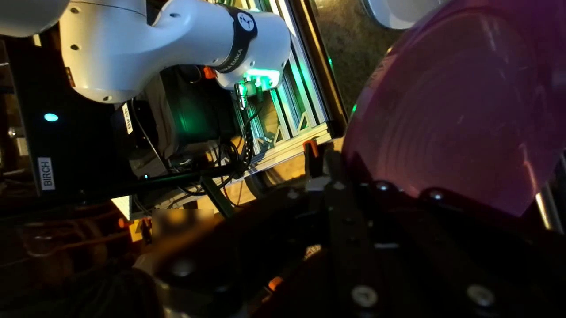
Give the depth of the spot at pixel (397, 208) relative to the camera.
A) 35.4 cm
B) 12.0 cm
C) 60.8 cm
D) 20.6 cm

B) 12.0 cm

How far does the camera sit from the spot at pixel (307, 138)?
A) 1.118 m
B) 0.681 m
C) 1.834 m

B) 0.681 m

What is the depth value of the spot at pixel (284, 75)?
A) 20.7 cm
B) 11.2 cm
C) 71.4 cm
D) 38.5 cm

C) 71.4 cm

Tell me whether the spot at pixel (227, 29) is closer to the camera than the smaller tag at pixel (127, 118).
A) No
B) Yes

B) Yes

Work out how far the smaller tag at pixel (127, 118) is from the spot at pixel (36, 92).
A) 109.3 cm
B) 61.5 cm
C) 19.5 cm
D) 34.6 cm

C) 19.5 cm

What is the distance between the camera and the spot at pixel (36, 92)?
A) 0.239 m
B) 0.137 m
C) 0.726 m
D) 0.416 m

C) 0.726 m

